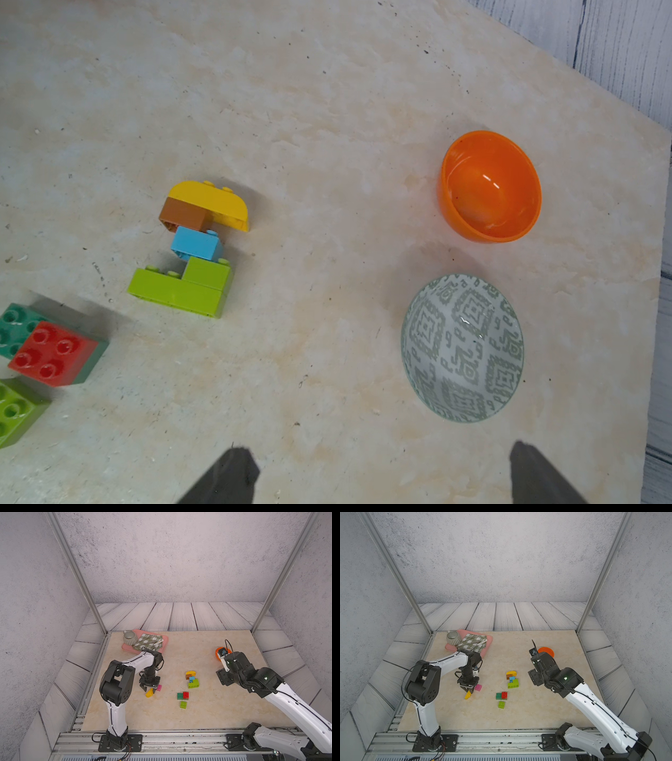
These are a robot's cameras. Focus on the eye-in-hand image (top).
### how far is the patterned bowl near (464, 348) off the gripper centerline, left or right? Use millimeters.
right 75 mm

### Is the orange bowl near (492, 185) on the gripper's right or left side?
right

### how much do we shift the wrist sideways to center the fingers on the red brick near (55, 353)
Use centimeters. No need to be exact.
left 22 cm

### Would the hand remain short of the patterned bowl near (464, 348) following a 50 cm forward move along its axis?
no

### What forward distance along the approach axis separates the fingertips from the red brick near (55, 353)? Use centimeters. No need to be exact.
12 cm

